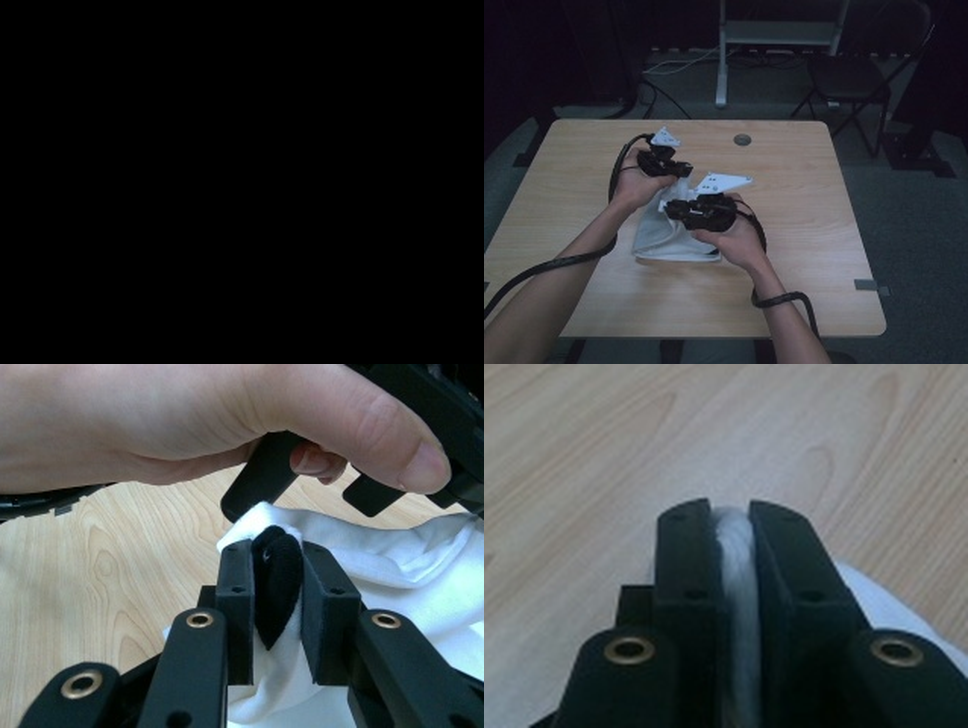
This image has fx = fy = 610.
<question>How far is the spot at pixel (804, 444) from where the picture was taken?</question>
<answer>9.4 in.</answer>
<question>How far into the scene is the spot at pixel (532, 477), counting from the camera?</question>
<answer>8.9 in.</answer>
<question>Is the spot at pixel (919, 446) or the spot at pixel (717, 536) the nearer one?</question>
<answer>The spot at pixel (717, 536).</answer>
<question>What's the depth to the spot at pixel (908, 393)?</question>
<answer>9.9 in.</answer>
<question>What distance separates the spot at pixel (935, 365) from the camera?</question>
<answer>10.2 in.</answer>
